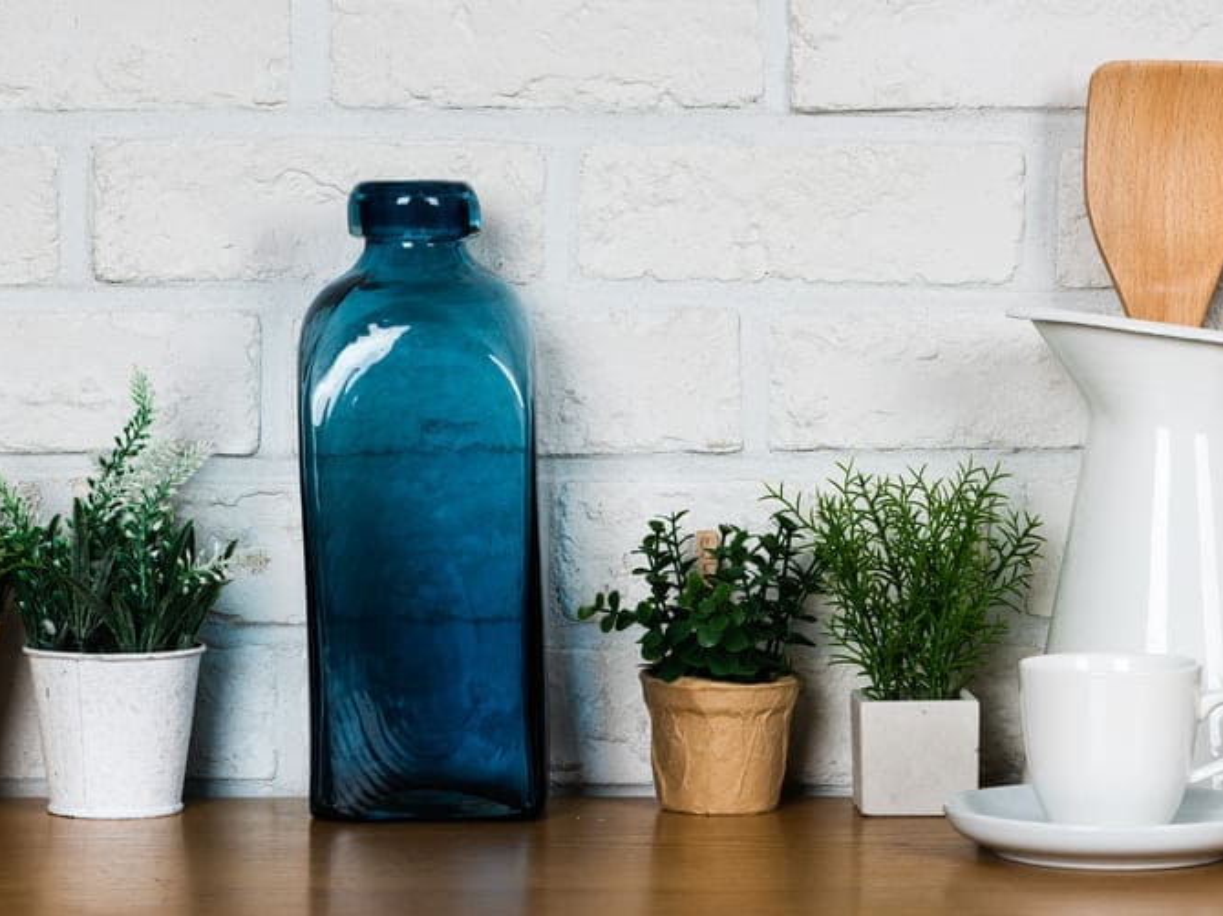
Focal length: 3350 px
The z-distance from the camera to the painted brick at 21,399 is 1.55 metres.
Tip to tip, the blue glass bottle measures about 0.28 metres.
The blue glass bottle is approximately 0.10 metres in width.
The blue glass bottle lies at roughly 1.49 metres from the camera.
